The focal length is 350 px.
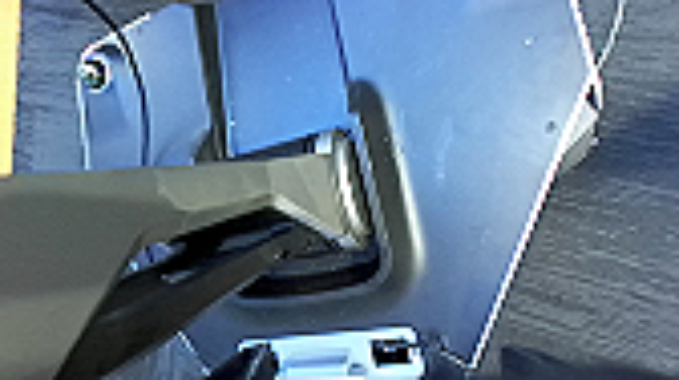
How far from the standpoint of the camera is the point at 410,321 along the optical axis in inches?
15.79

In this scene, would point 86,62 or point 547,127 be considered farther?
point 86,62

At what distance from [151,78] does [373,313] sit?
437mm

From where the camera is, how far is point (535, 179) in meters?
0.35

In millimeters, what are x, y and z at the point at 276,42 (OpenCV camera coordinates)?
(-69, -198, 462)

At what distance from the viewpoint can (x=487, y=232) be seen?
36.8 centimetres

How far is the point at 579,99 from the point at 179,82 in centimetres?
47.4

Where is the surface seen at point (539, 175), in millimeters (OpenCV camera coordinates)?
(209, -17, 350)

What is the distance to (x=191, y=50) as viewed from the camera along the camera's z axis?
0.47 meters

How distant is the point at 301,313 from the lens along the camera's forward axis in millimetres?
442

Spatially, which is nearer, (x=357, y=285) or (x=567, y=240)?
(x=357, y=285)

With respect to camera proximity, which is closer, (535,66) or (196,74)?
(535,66)

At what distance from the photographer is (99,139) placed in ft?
1.73

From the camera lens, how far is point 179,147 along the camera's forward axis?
490mm

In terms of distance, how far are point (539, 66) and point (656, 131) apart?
1.097 feet

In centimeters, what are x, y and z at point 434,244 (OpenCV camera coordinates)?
(11.5, 5.6, 38.6)

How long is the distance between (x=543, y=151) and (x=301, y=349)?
34.4 cm

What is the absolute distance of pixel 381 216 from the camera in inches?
15.69

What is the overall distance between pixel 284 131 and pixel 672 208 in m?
0.59

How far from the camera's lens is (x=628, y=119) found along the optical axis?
529 millimetres

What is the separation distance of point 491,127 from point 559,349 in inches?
18.57
